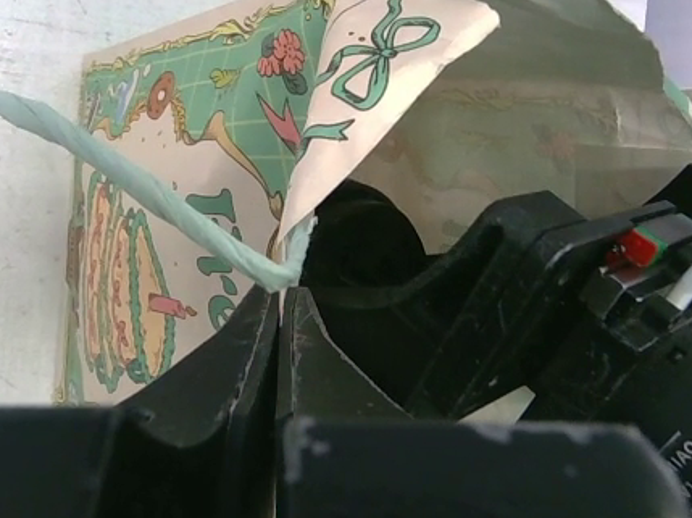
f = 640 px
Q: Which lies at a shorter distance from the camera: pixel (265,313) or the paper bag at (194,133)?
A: pixel (265,313)
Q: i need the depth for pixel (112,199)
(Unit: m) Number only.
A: 0.239
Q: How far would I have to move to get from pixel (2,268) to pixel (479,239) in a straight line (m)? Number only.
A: 0.270
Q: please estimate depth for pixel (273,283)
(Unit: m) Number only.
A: 0.131
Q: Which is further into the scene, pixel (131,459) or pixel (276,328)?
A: pixel (276,328)
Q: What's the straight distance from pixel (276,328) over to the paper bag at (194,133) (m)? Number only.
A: 0.091
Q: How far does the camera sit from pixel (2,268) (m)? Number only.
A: 0.310
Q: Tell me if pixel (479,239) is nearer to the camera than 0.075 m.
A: no
